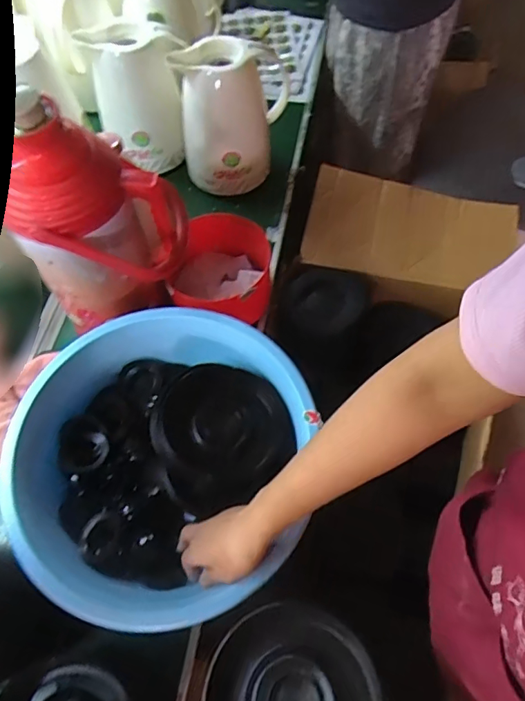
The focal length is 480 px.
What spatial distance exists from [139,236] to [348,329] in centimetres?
37.4

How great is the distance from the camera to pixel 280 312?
2.699ft

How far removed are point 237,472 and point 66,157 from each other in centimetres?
40.5

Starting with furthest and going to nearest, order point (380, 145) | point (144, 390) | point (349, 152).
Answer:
point (349, 152) → point (380, 145) → point (144, 390)

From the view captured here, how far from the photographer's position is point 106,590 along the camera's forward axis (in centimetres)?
52.4

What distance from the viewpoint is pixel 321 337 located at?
0.815m

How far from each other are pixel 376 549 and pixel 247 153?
76.1 centimetres

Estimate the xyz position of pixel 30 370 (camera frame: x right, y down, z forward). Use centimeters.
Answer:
(-33.7, 2.9, 69.6)

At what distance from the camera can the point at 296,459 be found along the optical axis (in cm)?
44.9

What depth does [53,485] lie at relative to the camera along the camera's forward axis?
2.031 ft

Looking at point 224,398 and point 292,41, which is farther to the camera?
point 292,41

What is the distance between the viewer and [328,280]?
0.898m

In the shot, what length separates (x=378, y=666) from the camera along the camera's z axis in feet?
2.633

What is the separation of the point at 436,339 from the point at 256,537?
0.836 ft

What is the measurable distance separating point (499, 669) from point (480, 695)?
1.26 inches

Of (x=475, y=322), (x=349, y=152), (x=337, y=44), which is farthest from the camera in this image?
(x=349, y=152)

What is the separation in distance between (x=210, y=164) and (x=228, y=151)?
1.83 inches

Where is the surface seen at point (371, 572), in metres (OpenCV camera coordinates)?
(0.193, 0.393, 0.850)

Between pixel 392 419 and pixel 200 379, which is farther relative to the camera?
pixel 200 379

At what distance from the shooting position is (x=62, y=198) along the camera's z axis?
531mm

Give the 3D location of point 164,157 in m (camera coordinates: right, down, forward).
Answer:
(-0.198, -0.392, 0.973)

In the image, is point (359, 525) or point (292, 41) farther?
point (292, 41)

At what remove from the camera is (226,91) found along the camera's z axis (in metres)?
0.804
